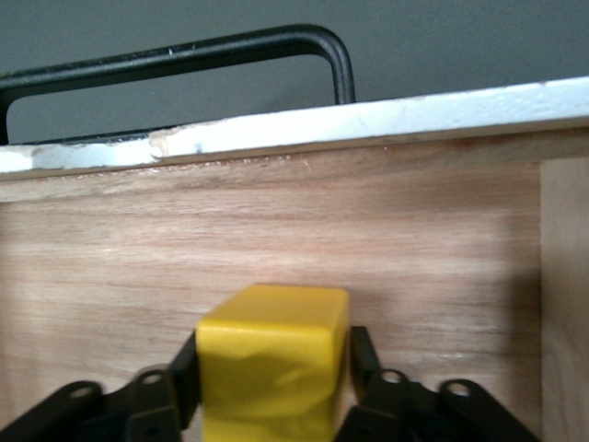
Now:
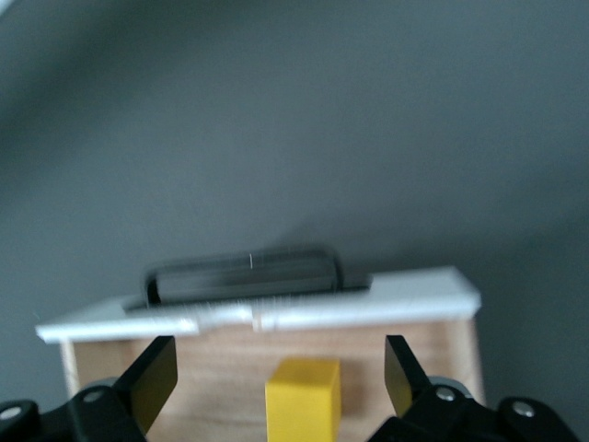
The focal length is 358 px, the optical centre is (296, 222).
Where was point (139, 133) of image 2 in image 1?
out of view
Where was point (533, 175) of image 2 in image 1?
out of view
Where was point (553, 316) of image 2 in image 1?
out of view
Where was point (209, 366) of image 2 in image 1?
[107, 281]
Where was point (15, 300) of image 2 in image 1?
out of view
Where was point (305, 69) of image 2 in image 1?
out of view
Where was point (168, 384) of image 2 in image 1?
on the gripper
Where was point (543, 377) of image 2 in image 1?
out of view
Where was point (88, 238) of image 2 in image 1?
out of view
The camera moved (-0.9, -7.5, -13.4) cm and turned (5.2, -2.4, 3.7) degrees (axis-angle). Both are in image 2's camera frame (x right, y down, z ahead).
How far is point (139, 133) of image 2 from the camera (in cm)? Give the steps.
In image 1: out of view, so can't triangulate
Estimated depth ≈ 42.0 cm
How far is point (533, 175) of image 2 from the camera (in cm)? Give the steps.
In image 1: out of view, so can't triangulate
Estimated depth ≈ 34.7 cm
